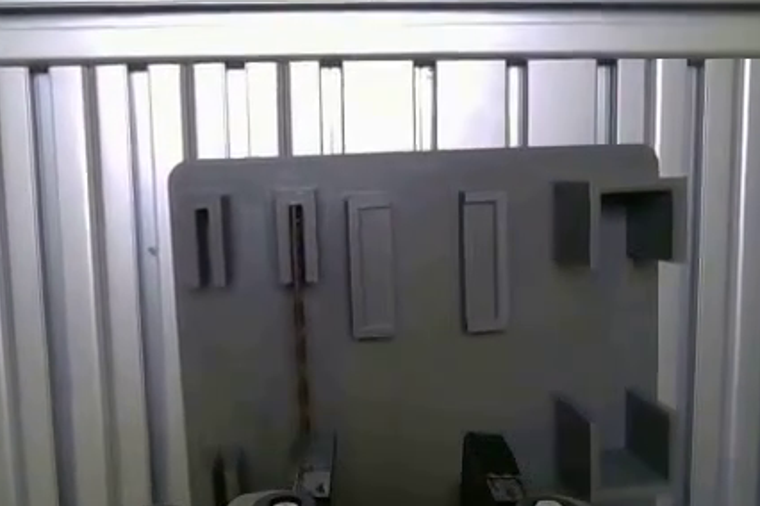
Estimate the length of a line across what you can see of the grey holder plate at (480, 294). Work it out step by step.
Actual size: about 20.4 cm
Opposite edges: (185, 401), (656, 383)
Size in pixels = sqrt((656 - 185)^2 + (401 - 383)^2) = 471 px
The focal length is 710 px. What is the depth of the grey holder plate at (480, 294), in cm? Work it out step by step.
Depth = focal length * actual size / size in pixels = 710 * 20.4 / 471 = 30.8 cm
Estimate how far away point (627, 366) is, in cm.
30.8
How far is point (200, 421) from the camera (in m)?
0.296
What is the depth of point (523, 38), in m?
0.296
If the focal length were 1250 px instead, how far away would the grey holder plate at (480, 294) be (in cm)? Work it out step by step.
Depth = focal length * actual size / size in pixels = 1250 * 20.4 / 471 = 54.1 cm
